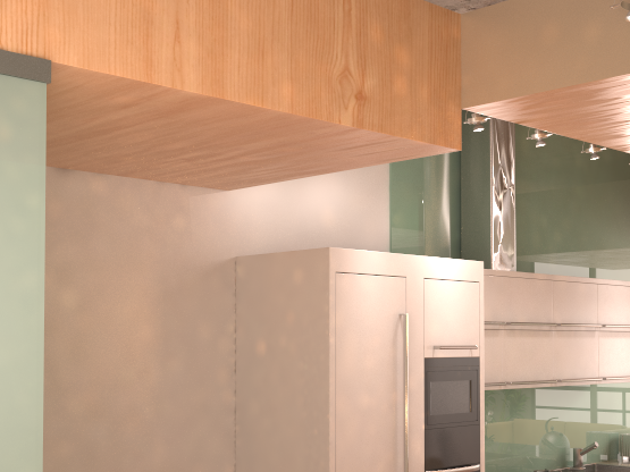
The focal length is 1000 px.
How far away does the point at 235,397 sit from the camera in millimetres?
5247

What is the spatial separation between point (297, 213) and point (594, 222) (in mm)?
3049

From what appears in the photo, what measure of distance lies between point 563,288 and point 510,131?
1.12 metres

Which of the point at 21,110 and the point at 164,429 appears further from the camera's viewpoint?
the point at 164,429

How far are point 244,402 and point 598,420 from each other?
11.6 ft

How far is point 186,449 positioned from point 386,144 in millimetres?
1960

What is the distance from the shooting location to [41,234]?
288cm

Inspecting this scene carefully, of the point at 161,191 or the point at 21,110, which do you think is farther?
the point at 161,191

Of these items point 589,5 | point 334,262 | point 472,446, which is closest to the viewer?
point 589,5

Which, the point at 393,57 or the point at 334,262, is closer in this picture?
the point at 393,57

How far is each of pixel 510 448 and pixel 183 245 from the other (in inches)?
117

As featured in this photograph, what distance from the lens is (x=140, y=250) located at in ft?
16.2

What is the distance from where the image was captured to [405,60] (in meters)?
3.97

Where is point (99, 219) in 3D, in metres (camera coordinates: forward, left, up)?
(4.80, 1.01, 0.07)

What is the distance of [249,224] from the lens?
17.7 feet

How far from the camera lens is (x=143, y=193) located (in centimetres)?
498

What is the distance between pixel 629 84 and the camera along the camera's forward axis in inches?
148

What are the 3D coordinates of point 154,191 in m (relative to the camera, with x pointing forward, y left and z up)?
(5.02, 0.78, 0.22)

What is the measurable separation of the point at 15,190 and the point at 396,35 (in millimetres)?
1725

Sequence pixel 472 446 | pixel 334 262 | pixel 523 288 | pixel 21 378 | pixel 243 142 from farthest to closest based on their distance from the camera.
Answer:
pixel 523 288
pixel 472 446
pixel 334 262
pixel 243 142
pixel 21 378

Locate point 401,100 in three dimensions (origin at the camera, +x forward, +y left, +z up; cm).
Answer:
(394, -34, 53)

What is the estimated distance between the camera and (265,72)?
11.4ft

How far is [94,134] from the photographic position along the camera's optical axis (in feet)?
12.9
